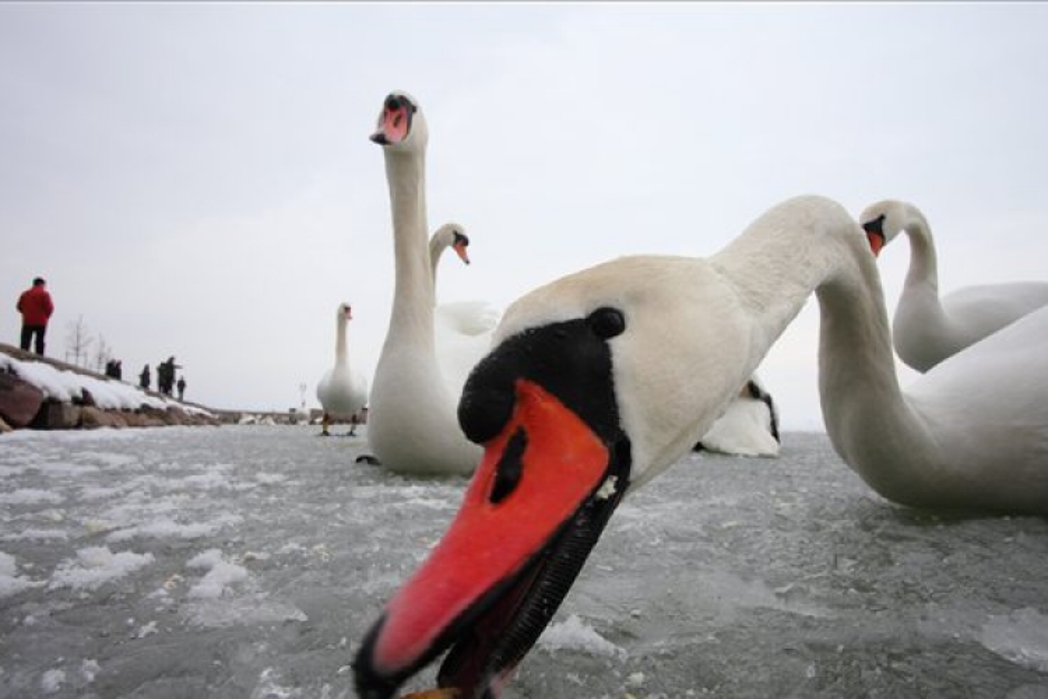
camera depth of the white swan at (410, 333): 65 inches
